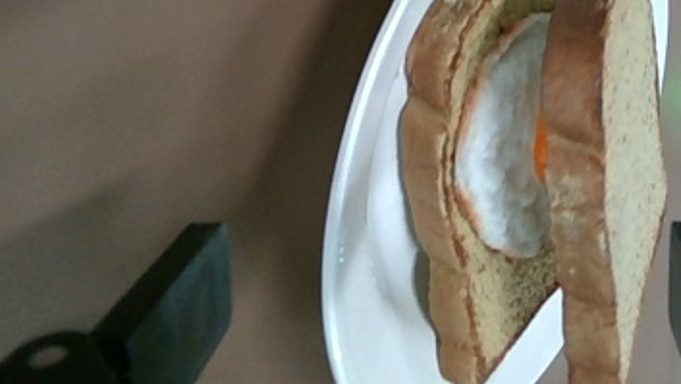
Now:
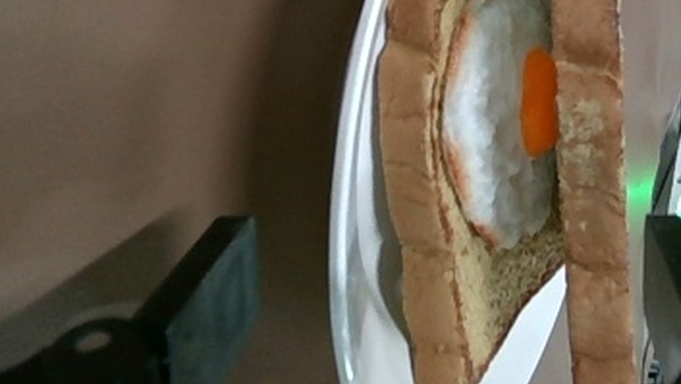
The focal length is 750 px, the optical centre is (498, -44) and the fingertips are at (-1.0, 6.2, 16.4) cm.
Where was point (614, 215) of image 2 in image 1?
[598, 267]
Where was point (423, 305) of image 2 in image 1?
[444, 311]
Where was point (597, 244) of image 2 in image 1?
[585, 285]
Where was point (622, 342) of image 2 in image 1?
[607, 363]
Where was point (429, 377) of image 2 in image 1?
[449, 366]
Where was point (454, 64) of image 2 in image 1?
[465, 123]
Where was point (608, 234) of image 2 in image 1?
[594, 280]
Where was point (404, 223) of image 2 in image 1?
[429, 245]
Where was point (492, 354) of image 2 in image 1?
[509, 345]
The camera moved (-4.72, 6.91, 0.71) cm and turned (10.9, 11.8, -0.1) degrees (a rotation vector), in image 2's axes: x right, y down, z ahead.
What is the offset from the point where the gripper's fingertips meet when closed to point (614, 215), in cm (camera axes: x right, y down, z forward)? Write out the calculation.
Same point in image 1: (598, 267)
Lens distortion: small
Without the rotation = (598, 267) rotated by (-10.9, -11.8, 0.1) degrees = (444, 448)
Shift in y = 448 − 215 = 233 px
Pixels from centre = 448 − (-44) = 492 px
Depth = (focal length × move down − pixels from centre × move ahead) / shift = (750 × 6.91 − 492 × 0.71) / 233 = (5182.5 − 349.32) / 233 = 4833.18 / 233 = 20.7 cm
Right of the camera = (x − centre x) × depth / focal length = (614 − 498) × 20.7 / 750 = 3.2 cm
Down from the camera = (y − centre y) × depth / focal length = (215 − (-44)) × 20.7 / 750 = 7.1 cm
From the fingertips = (right, down, depth) − fingertips = (3.2, 7.1, 20.7) − (-1.0, 6.2, 16.4) = (4.2, 0.9, 4.3) cm
Between the fingers? no
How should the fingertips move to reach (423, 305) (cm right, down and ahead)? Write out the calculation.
Same point in image 1: (444, 311)
Lens distortion: small
Without the rotation = (444, 311) rotated by (-10.9, -11.8, 0.1) degrees = (266, 525)
Shift in y = 525 − 305 = 220 px
Pixels from centre = 525 − (-44) = 569 px
Depth = (focal length × move down − pixels from centre × move ahead) / shift = (750 × 6.91 − 569 × 0.71) / 220 = (5182.5 − 403.99) / 220 = 4778.51 / 220 = 21.7 cm
Right of the camera = (x − centre x) × depth / focal length = (423 − 498) × 21.7 / 750 = -2.2 cm
Down from the camera = (y − centre y) × depth / focal length = (305 − (-44)) × 21.7 / 750 = 10.1 cm
From the fingertips = (right, down, depth) − fingertips = (-2.2, 10.1, 21.7) − (-1.0, 6.2, 16.4) = (-1.2, 3.9, 5.3) cm
Between the fingers? no
